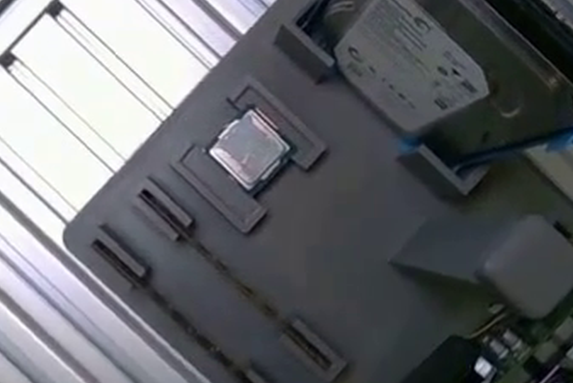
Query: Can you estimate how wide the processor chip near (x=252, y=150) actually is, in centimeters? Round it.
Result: Just about 3 cm.
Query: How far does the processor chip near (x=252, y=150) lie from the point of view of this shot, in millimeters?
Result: It's 358 mm away.
